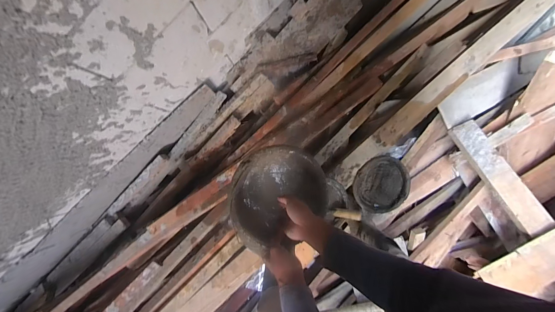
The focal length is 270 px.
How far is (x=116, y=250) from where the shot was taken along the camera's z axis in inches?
52.12

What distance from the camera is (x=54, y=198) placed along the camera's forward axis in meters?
0.916

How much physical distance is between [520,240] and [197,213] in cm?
144.7

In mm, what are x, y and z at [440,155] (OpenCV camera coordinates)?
(830, -3, 1350)

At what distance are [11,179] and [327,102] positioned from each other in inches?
43.02

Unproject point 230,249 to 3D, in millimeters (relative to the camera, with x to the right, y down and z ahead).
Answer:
(-210, 418, 1178)

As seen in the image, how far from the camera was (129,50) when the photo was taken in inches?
26.64

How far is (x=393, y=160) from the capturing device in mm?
1219

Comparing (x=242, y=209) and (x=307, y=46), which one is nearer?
(x=242, y=209)

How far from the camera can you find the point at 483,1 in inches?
51.69

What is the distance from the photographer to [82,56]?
58.4 centimetres

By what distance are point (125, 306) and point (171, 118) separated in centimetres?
85.6

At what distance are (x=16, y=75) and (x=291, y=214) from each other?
60.5 centimetres

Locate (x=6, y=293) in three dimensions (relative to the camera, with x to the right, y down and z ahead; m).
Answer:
(-1.211, 0.615, 1.185)

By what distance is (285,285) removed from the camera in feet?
1.848

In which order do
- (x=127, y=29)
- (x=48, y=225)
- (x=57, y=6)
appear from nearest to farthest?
(x=57, y=6) → (x=127, y=29) → (x=48, y=225)

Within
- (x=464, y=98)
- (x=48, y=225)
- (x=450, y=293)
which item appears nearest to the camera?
(x=450, y=293)

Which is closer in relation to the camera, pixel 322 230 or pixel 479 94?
pixel 322 230

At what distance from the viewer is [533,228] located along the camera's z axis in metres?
1.094

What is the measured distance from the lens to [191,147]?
1.346 m

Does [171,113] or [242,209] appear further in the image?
[171,113]

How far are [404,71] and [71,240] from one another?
1.816 meters

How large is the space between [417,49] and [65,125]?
145.6 centimetres
